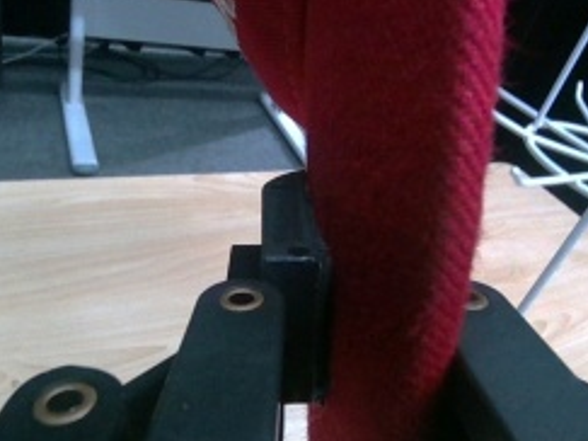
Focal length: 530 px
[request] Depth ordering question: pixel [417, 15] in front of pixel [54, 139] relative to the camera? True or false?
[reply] True
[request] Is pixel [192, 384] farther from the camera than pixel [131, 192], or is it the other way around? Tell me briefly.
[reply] Pixel [131, 192] is the more distant one.
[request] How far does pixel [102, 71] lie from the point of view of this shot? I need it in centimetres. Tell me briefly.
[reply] About 188.2 centimeters.
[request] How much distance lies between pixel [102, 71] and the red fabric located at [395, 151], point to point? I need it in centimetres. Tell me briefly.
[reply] I get 202.5 centimeters.
